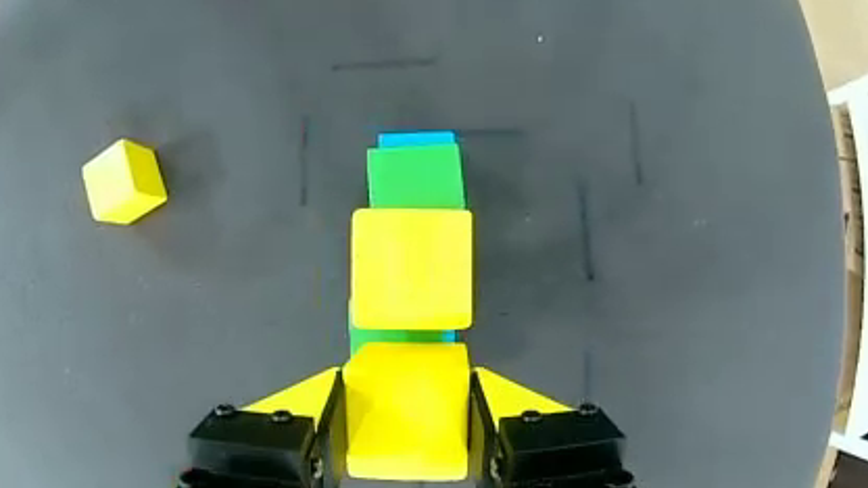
| farther from lens, the green cube near column 405, row 176 or the yellow cube near column 412, row 251 | The green cube. |
